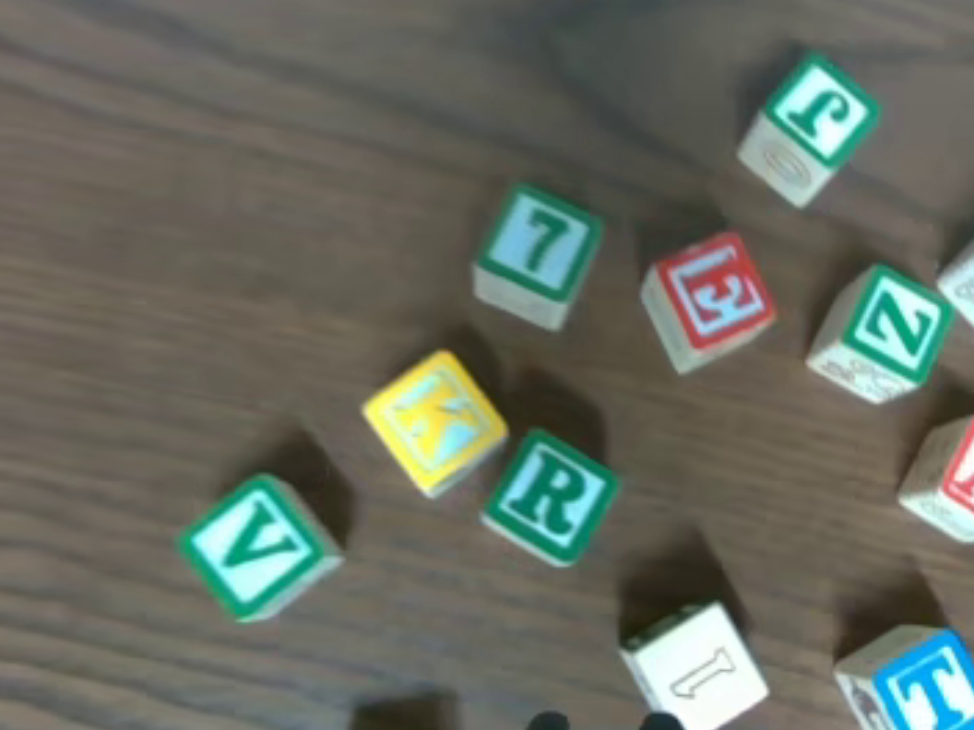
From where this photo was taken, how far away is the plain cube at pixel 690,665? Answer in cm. 25
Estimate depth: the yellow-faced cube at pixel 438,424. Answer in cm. 25
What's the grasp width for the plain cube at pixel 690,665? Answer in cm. 3
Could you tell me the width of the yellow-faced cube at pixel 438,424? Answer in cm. 3
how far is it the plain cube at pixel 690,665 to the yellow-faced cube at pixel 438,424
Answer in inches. 4
